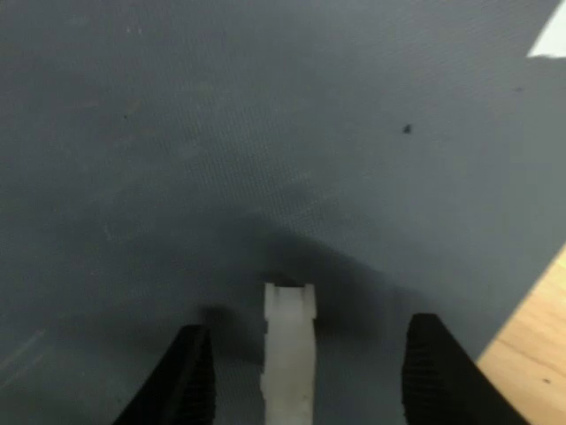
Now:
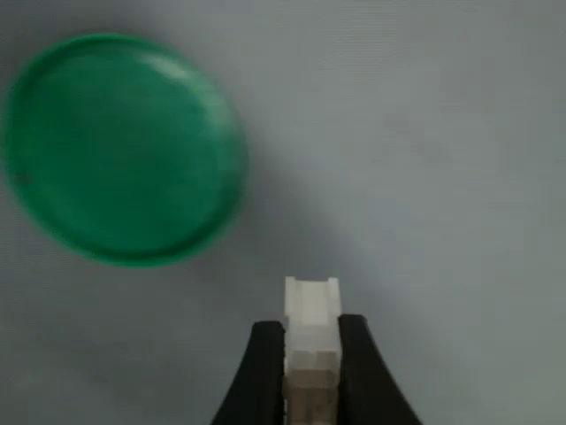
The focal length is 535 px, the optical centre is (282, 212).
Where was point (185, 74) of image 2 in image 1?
out of view
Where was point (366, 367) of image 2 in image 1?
on the gripper
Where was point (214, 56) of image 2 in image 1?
out of view
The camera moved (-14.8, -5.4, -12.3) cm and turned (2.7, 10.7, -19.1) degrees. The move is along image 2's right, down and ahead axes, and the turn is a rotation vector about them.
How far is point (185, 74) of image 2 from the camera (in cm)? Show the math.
In image 1: out of view, so can't triangulate
Depth ≈ 19.4 cm
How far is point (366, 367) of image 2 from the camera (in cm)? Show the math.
In image 1: it moves with the camera, so can't triangulate
Depth ≈ 14.5 cm
